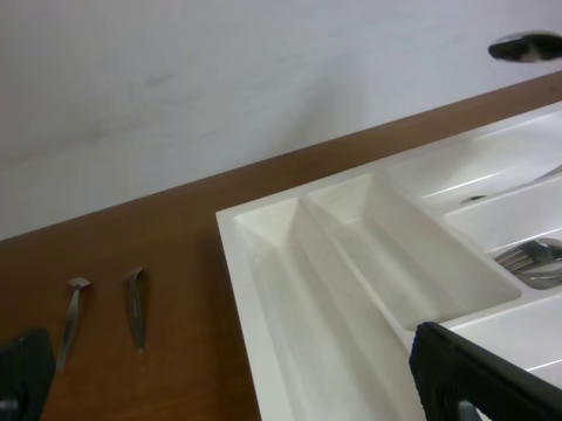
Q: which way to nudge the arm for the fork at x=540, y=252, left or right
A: right
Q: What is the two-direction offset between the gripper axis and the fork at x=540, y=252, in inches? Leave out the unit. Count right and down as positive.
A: [9.4, 3.4]
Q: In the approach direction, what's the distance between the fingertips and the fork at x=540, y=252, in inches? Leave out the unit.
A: 7.1
